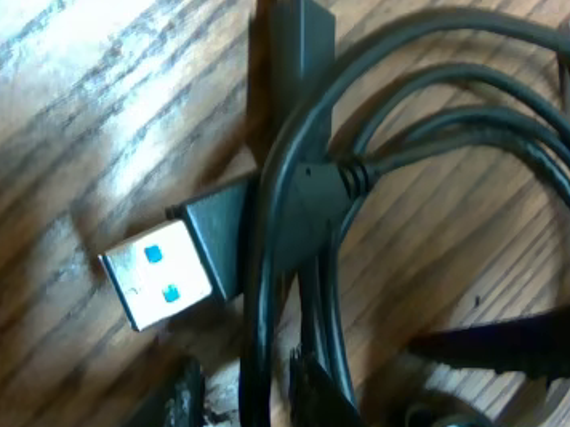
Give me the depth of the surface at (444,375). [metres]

It's 0.137 metres away.

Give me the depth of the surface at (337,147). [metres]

It's 0.112 metres away.

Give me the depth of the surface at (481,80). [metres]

It's 0.129 metres away.

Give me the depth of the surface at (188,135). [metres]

It's 0.096 metres away.

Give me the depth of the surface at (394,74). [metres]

It's 0.119 metres away.

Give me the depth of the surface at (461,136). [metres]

It's 0.127 metres away.

